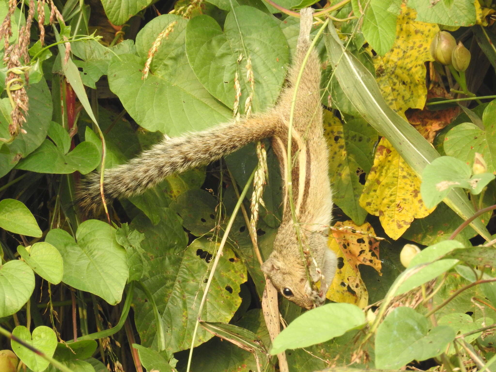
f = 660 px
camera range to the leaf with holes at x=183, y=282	49.6 cm.
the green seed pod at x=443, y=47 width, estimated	1.6 cm.
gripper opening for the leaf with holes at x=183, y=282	8.2 cm.
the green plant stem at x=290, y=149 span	16.7 cm.
